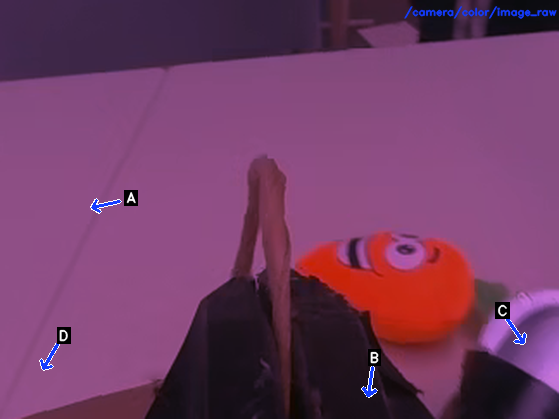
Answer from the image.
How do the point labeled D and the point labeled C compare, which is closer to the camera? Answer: Closer: the point labeled C
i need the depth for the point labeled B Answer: Estimated at 6.5cm.
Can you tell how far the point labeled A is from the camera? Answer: It's about 49.4cm away.
